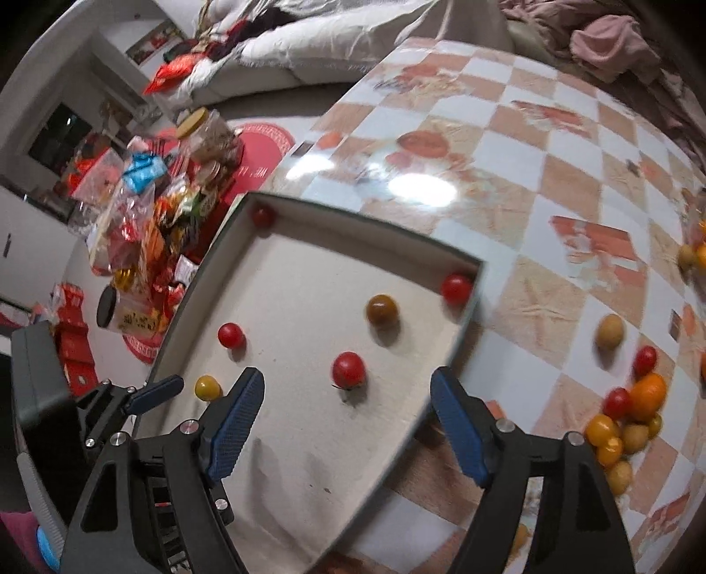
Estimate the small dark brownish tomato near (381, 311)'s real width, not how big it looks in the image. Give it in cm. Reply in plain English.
For the small dark brownish tomato near (381, 311), the width is 2.1cm.
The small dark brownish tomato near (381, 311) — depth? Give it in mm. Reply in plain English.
The distance from the camera to the small dark brownish tomato near (381, 311) is 168mm.
